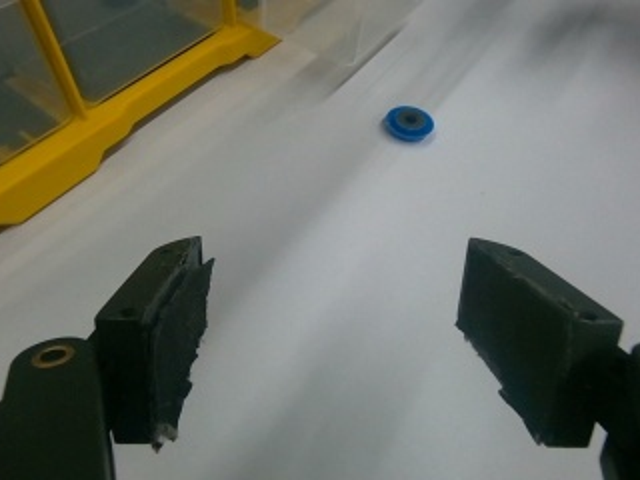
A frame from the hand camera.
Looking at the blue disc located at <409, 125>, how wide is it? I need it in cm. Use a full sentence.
Measured across, the blue disc located at <409, 125> comes to 3.0 centimeters.
